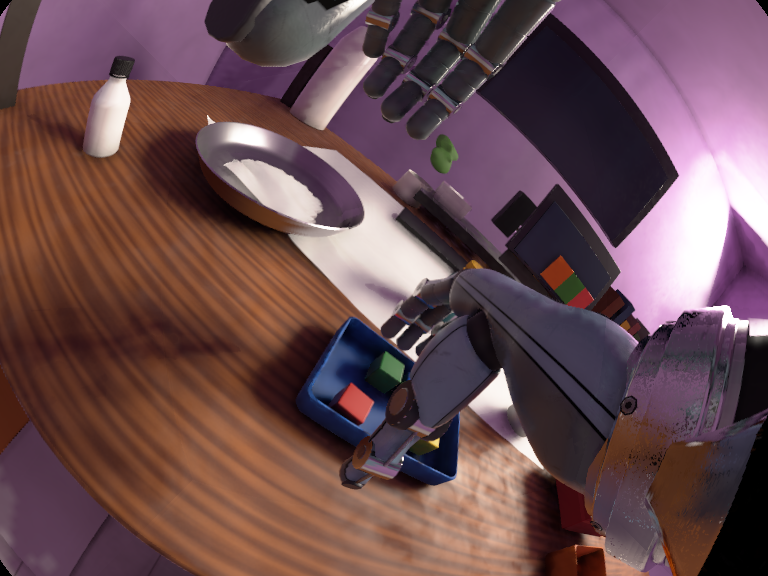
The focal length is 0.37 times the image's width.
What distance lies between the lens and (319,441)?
0.21 meters

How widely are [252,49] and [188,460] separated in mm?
211

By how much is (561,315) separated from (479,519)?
30.8 centimetres

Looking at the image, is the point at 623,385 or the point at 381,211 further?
the point at 381,211

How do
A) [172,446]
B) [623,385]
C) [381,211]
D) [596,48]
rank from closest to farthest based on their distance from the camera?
[623,385] → [172,446] → [381,211] → [596,48]

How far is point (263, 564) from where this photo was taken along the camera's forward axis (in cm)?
10.8

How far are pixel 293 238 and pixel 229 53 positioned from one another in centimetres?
205.2

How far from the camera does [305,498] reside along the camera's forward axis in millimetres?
164

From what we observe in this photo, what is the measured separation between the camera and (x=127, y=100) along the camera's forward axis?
0.19 metres

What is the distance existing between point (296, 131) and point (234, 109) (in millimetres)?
219

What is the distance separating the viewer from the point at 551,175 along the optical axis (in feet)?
4.29

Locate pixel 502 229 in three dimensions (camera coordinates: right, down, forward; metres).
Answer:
(0.421, -0.208, 0.935)

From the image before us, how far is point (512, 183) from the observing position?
1388 millimetres

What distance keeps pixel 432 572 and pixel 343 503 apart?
114mm

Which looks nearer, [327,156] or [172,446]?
[172,446]

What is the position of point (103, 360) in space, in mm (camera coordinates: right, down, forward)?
(-198, 51, 125)

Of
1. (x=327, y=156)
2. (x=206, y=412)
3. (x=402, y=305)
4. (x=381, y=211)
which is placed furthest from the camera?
(x=327, y=156)

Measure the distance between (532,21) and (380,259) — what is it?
0.43 meters

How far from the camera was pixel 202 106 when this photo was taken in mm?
481

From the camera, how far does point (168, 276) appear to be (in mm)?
209

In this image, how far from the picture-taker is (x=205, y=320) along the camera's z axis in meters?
0.21

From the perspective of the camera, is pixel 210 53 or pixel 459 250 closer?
pixel 459 250

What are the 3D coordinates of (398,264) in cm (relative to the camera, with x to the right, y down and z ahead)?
(2.8, -4.5, 54.2)
